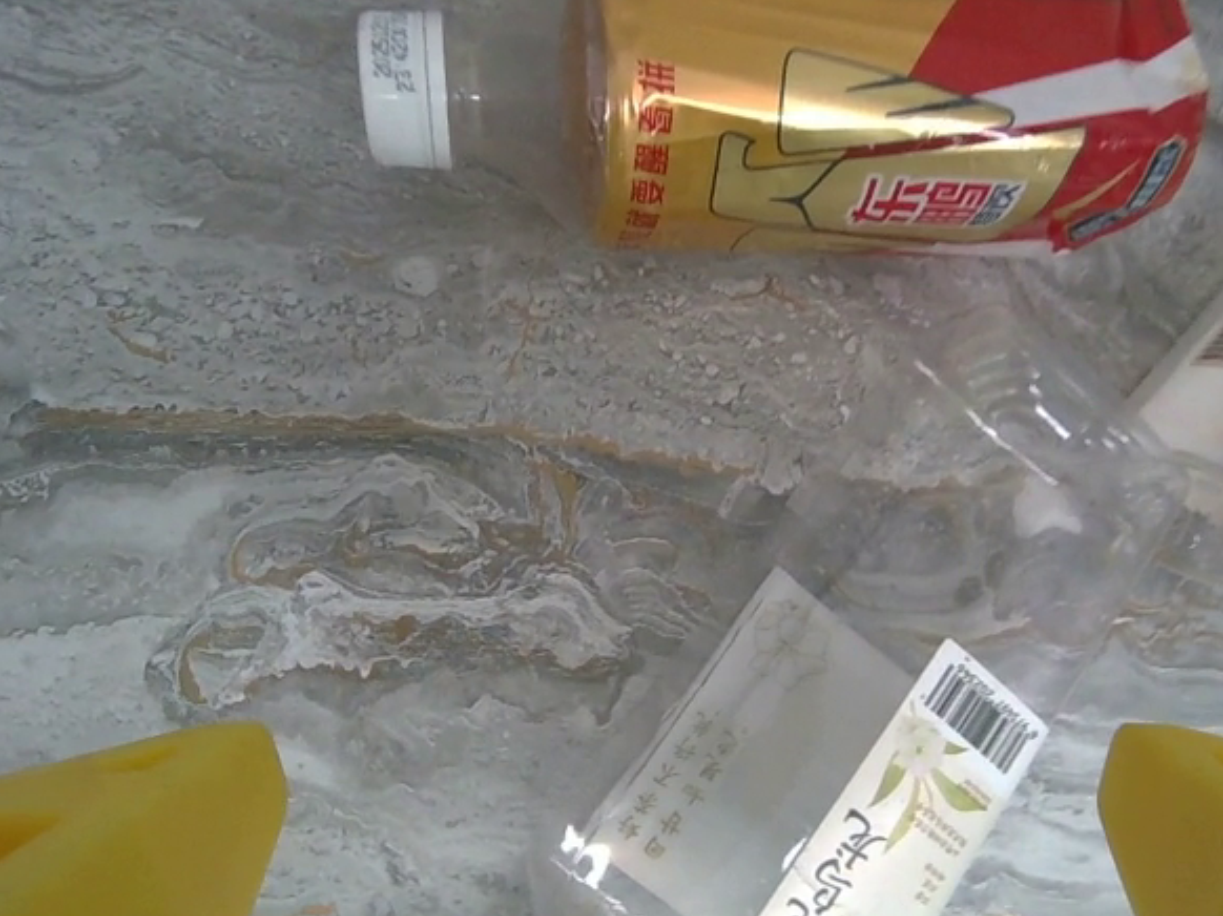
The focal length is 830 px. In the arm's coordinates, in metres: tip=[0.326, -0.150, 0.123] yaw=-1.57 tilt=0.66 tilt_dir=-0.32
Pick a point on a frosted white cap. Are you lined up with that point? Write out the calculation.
Frosted white cap: at (400, 45)
Going straight down, the gripper lands at: (584, 687)
Offset right in the image ≈ -0.044 m
Offset up in the image ≈ 0.126 m
Image right, in the arm's axes = (cos(yaw), sin(yaw)) = (cos(-1.57), sin(-1.57)) = (0.001, -1.000)
Image up, in the arm's axes = (-sin(yaw), cos(yaw)) = (1.000, 0.001)
Move = offset right · image right + offset up · image up = -0.044 · (0.001, -1.000) + 0.126 · (1.000, 0.001) = (0.126, 0.044) m
Target = tip + move = (0.326, -0.150) + (0.126, 0.044) = (0.452, -0.106) m
Distance to move = √(0.126² + 0.044²) = 0.133 m
Lined up (within 0.02 m)? 0.133 ≥ 0.02, so no
